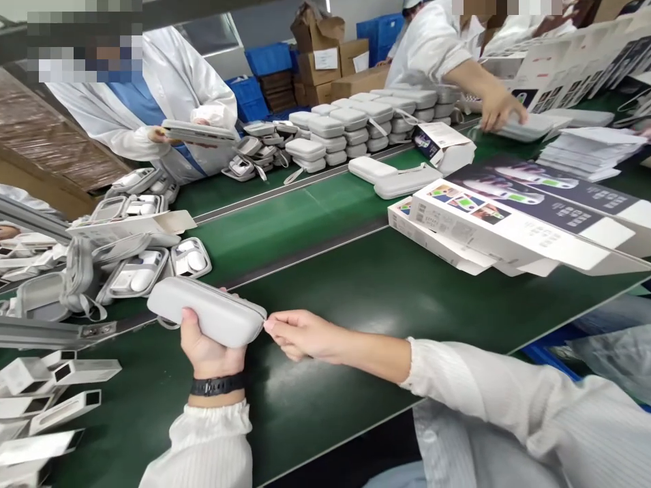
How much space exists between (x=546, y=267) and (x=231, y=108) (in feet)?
3.226

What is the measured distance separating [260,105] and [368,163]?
2929 mm

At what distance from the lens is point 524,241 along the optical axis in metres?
0.257

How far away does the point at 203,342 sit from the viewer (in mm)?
288

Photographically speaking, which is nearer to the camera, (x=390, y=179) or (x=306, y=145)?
(x=390, y=179)

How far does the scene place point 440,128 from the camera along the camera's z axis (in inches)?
27.51

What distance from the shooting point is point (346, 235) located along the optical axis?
1.752 ft

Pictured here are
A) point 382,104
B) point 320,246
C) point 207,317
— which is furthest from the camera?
point 382,104

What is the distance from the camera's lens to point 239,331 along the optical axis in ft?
0.965

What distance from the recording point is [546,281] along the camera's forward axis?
1.356 feet

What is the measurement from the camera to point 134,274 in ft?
1.526

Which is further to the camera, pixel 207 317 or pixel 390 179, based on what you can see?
pixel 390 179

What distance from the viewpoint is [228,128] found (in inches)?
27.76

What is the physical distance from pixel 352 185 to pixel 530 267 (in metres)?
0.506

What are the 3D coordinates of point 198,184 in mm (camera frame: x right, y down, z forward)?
(-532, -332, 870)

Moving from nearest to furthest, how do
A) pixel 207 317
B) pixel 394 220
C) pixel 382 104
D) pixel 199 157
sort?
pixel 207 317, pixel 394 220, pixel 382 104, pixel 199 157

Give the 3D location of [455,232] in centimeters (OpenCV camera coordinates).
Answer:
(19.9, -2.4, 33.4)

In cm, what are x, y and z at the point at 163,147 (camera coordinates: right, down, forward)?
(-51.5, -40.5, 65.4)

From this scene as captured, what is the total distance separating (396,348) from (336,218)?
1.337ft

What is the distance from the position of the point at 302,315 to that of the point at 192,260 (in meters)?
0.361

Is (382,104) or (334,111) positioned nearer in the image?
(382,104)

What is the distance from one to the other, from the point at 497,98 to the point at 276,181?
2.336 feet

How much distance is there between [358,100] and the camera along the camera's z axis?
2.540 feet
